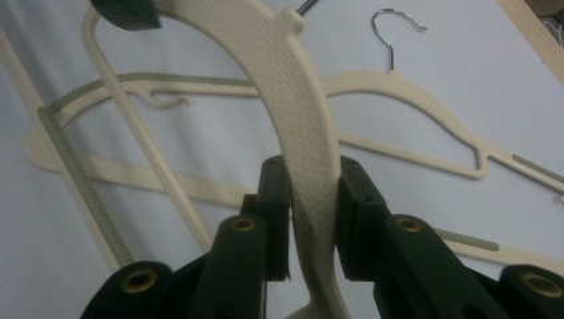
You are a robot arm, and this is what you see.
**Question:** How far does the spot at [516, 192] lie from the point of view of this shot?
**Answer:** Depth: 21 cm.

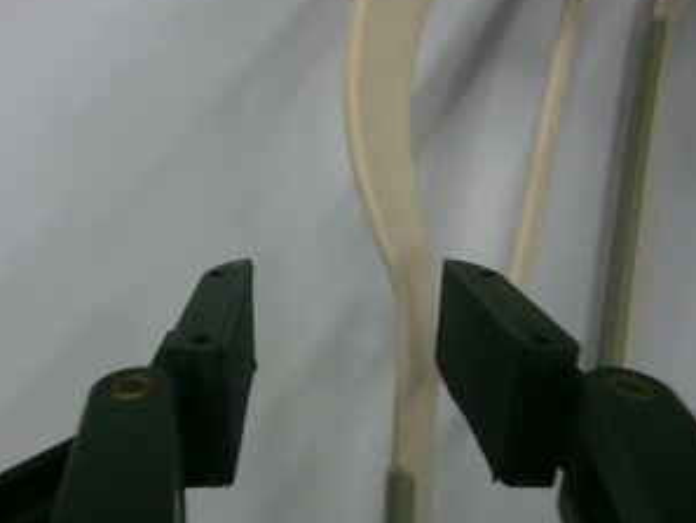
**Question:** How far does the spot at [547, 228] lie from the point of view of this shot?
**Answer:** Depth: 18 cm.

